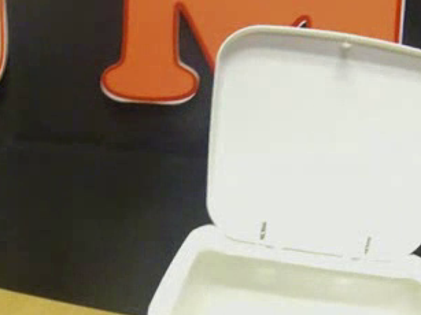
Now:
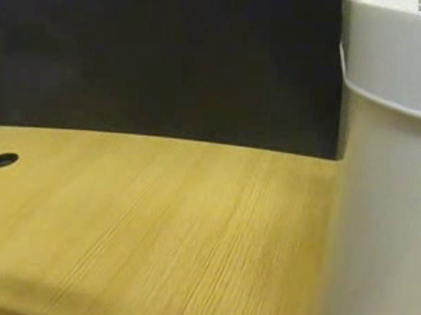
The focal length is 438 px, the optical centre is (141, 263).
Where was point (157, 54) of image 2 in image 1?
[56, 227]
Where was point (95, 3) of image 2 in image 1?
[7, 173]
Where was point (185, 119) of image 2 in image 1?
[80, 287]
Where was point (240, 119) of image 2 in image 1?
[127, 289]
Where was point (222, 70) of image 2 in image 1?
[112, 246]
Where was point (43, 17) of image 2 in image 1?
out of view
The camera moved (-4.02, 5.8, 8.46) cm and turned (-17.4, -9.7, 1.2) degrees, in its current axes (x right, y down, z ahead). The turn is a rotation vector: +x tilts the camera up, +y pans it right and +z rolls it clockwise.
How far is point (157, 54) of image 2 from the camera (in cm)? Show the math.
In image 1: (56, 227)
Lens distortion: too large to triangulate
Estimated depth ≈ 48.9 cm
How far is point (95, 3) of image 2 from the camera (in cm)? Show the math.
In image 1: (7, 173)
Lens distortion: too large to triangulate
Estimated depth ≈ 47.0 cm
